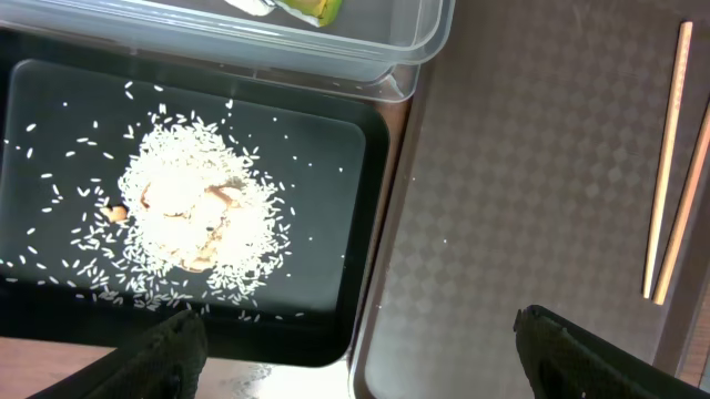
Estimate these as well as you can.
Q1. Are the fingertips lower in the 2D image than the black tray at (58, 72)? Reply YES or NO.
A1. YES

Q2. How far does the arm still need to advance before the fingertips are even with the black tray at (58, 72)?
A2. 0.188 meters

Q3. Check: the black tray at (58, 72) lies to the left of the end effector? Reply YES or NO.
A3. YES

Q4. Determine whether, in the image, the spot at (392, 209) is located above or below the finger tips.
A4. above

